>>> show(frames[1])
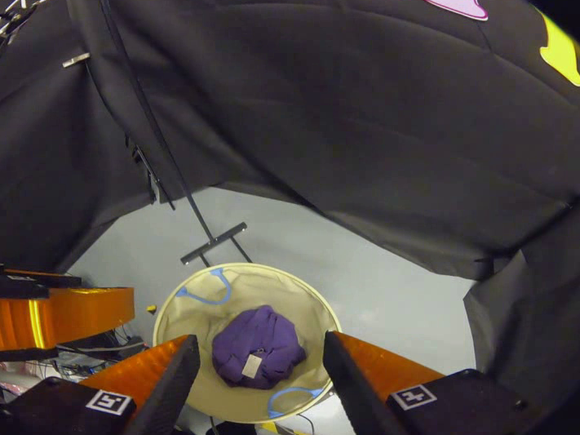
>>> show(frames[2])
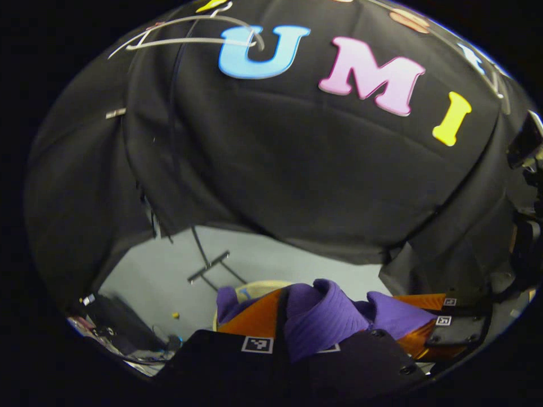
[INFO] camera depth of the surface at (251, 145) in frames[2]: 660 millimeters
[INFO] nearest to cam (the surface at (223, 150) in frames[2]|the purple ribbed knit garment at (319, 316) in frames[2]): The purple ribbed knit garment at (319, 316) in frames[2]
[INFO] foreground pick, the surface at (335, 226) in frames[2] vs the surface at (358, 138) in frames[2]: The surface at (358, 138) in frames[2]
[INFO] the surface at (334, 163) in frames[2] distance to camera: 643 millimeters
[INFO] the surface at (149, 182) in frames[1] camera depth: 1196 millimeters
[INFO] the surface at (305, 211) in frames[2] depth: 827 millimeters
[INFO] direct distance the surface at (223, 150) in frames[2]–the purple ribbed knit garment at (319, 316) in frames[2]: 746 millimeters
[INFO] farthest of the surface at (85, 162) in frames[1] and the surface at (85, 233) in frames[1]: The surface at (85, 233) in frames[1]
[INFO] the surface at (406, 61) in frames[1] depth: 432 millimeters
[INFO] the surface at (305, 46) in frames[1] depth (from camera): 500 millimeters
